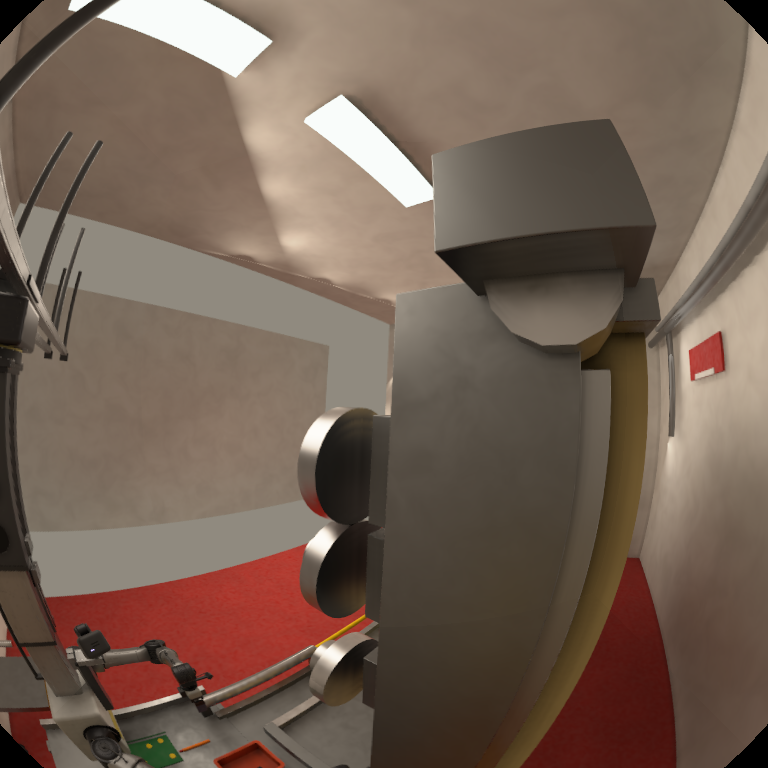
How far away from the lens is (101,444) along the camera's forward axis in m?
3.17

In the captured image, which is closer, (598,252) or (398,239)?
(598,252)

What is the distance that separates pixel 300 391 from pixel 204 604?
4793mm

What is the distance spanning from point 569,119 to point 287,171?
1.90 m

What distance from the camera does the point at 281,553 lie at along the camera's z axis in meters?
3.83

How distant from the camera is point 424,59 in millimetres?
886

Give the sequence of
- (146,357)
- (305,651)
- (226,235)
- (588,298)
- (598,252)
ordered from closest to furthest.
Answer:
(598,252), (588,298), (305,651), (226,235), (146,357)

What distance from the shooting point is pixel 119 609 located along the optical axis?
5.399 feet

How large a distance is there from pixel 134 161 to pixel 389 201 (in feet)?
6.81

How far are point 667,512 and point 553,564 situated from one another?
4.11 metres

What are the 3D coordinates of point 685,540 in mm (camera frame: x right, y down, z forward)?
(2933, 1522, 1688)

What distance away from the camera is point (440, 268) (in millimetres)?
3410

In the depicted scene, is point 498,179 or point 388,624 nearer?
point 498,179

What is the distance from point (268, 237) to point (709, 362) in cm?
434.9

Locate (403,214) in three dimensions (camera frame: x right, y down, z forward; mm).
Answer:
(167, -1451, 2374)

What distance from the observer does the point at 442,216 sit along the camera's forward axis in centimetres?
23.3

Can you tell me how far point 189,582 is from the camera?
2.58m

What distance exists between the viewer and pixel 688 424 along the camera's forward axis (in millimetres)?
2130

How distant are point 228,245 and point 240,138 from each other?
5.385 ft

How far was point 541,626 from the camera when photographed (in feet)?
0.78

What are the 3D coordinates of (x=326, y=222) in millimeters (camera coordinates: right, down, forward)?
(-524, -1473, 2526)

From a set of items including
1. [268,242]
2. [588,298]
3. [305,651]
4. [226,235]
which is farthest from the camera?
[268,242]

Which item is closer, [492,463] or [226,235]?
[492,463]
